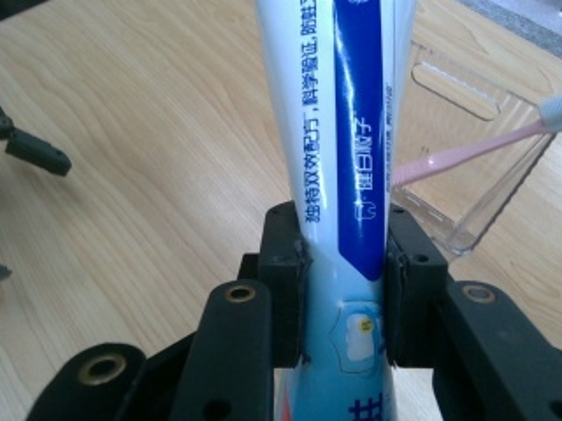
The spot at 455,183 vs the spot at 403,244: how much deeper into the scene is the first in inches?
Measured from the camera, the spot at 455,183 sits behind the spot at 403,244 by 8.3 inches.
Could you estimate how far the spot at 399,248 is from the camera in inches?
Looking through the camera, the spot at 399,248 is about 3.1 inches away.
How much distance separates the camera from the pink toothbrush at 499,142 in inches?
The distance between the lens and the pink toothbrush at 499,142 is 7.4 inches.
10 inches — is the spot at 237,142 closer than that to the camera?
No
